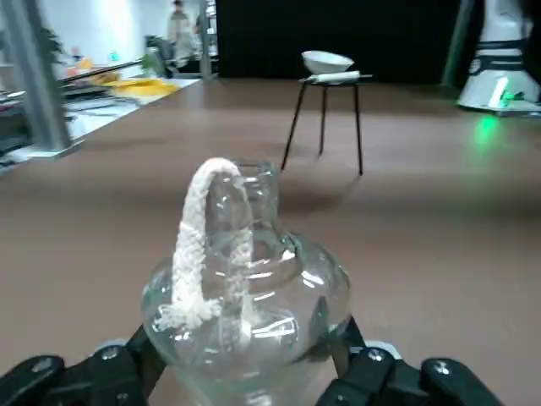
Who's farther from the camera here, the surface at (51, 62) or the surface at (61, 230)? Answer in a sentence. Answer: Of the surface at (51, 62) and the surface at (61, 230), the one farther from the camera is the surface at (51, 62).
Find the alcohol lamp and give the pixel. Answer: (279, 296)
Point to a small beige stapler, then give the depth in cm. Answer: I can't answer that: there isn't a small beige stapler in the photo.
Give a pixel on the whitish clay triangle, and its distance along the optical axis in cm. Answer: (340, 76), 42.5 centimeters
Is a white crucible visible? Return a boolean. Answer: True
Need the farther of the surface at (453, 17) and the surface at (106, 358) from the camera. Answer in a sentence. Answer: Comparing the surface at (106, 358) and the surface at (453, 17), the more distant object is the surface at (453, 17).
